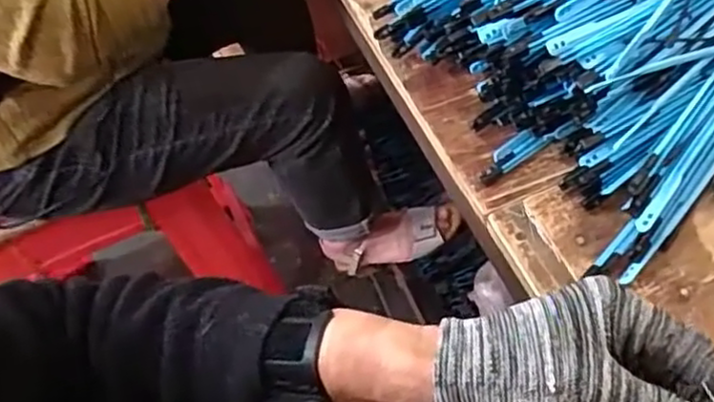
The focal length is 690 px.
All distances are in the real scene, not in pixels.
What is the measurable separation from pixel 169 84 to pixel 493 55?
1.568 feet

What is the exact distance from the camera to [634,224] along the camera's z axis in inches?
17.34

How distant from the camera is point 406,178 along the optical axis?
1463 millimetres

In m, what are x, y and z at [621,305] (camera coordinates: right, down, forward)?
(0.120, 0.047, 0.302)

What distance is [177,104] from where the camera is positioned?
840 mm

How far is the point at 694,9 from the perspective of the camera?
0.474 meters

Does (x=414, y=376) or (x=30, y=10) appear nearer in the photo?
(x=414, y=376)

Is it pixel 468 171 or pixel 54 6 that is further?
pixel 54 6

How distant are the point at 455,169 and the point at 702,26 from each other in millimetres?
219

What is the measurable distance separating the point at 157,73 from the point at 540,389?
0.701 metres

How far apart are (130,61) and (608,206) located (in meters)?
0.610

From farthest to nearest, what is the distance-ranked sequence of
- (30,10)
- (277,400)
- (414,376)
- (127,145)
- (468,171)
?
(127,145) > (30,10) > (468,171) > (277,400) > (414,376)

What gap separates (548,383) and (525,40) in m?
0.261

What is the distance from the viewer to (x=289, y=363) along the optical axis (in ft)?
1.125

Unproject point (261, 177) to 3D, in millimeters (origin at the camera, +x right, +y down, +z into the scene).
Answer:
(-209, -61, 1646)

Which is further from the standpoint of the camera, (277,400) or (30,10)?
(30,10)

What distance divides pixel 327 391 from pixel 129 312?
11.6 cm

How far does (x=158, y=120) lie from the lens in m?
0.839

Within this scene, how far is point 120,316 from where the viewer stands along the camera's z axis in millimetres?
388

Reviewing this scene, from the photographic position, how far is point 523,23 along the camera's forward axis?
46.9 centimetres

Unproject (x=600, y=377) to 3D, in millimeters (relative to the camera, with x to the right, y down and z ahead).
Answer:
(103, 74, 286)

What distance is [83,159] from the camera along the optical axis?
0.835 metres

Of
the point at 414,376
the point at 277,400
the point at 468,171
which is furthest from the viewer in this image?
the point at 468,171
